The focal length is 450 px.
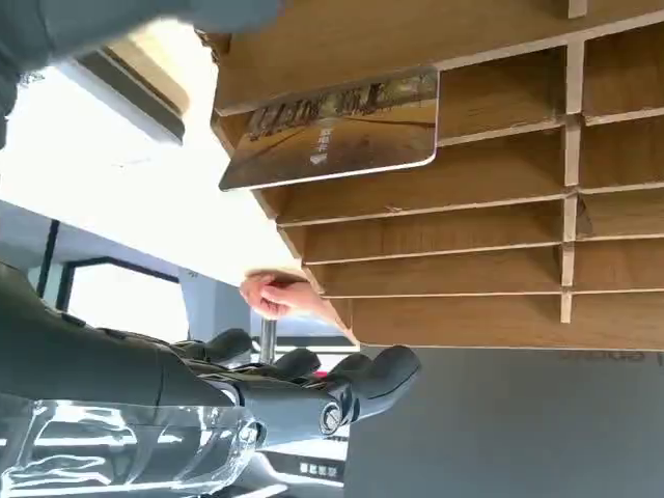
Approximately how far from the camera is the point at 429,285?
0.186 meters

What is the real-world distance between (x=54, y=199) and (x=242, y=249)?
0.680ft

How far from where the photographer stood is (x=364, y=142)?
10.1 centimetres

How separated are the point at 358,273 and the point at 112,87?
0.151 m

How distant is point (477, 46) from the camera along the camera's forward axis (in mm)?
108

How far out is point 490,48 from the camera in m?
0.106

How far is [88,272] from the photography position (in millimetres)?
2901

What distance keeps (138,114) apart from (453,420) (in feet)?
0.914

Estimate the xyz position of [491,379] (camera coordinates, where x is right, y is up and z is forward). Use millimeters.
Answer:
(110, -90, 315)

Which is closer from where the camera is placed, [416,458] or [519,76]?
[519,76]

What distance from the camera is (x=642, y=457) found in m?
0.262

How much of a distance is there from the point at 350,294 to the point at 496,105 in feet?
0.330

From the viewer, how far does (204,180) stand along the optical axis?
354 mm

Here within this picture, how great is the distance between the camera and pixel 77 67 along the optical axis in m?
0.197

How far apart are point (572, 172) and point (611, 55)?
30 millimetres

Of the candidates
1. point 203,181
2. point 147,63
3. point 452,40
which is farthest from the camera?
point 203,181

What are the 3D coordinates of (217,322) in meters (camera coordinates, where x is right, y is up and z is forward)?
(-0.380, -0.242, 1.454)

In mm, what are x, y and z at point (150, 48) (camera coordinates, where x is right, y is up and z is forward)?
(-91, 101, 218)

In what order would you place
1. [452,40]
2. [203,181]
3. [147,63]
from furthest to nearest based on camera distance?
[203,181], [147,63], [452,40]

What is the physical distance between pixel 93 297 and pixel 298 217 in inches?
124.62

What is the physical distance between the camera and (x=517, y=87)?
0.126 meters

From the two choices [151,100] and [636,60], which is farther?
[151,100]
